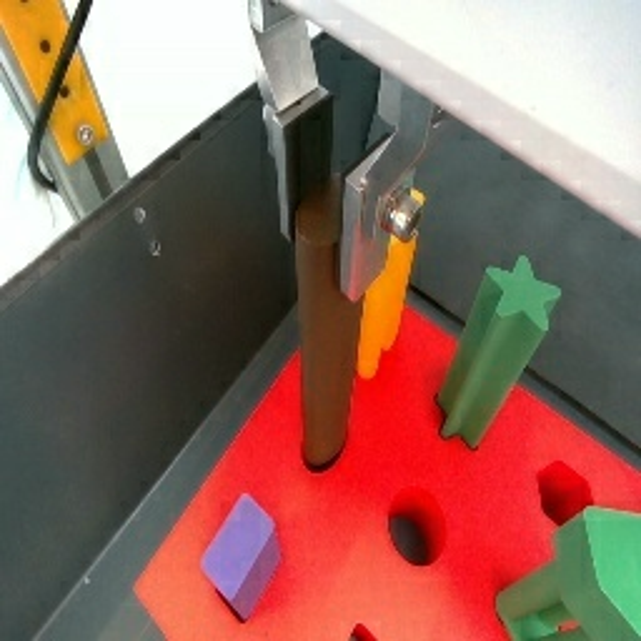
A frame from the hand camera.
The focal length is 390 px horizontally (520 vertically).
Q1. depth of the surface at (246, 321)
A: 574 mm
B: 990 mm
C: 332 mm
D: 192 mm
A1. C

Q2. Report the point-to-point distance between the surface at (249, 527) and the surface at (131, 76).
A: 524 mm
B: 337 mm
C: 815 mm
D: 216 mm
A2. B

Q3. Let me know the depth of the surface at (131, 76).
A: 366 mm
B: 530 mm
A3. A

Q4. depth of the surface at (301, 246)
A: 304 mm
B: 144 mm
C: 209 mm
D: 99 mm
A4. B

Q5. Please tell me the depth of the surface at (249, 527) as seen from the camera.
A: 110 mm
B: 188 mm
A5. B

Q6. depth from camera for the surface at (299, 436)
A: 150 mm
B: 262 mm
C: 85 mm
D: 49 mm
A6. B

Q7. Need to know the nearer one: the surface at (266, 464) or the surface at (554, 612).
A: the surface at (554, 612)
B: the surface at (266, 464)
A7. A

